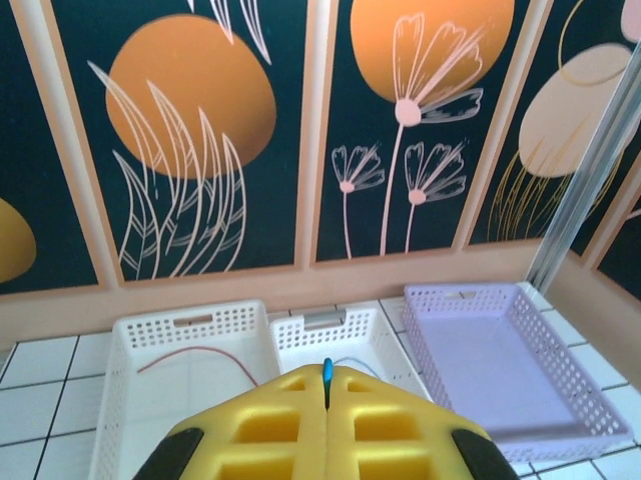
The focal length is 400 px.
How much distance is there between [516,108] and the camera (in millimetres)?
704

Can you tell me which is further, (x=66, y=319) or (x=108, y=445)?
(x=66, y=319)

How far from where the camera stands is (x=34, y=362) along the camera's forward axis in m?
0.678

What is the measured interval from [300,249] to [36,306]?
47.2 centimetres

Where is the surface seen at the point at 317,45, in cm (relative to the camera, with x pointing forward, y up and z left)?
(55.9, 27.9, 0.1)

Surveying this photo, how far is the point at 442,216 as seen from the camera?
806 millimetres

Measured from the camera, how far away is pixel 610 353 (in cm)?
81.2

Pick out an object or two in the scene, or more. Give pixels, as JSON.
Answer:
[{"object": "blue wire", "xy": [328, 371]}]

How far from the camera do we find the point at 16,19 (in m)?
0.458

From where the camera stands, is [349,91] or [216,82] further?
[349,91]

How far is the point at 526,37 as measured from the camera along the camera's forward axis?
63.2cm

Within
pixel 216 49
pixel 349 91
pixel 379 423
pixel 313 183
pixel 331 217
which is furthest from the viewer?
pixel 331 217

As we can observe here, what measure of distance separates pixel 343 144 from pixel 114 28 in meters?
0.355

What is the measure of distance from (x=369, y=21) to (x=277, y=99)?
0.554 feet

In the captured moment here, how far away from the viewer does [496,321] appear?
2.756ft

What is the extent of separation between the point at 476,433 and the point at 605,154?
935mm

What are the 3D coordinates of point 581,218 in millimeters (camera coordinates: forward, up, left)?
(863, 52, -578)

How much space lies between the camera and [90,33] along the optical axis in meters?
0.483
